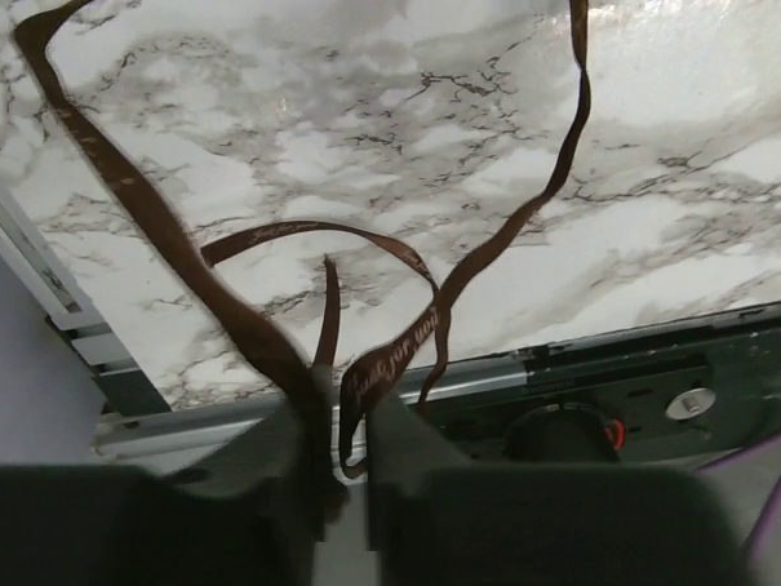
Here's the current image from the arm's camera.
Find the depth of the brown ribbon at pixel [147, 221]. 0.220 metres
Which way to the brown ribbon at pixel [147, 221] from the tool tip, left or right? left
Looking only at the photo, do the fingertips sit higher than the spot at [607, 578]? yes
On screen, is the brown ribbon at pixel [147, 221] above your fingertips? yes
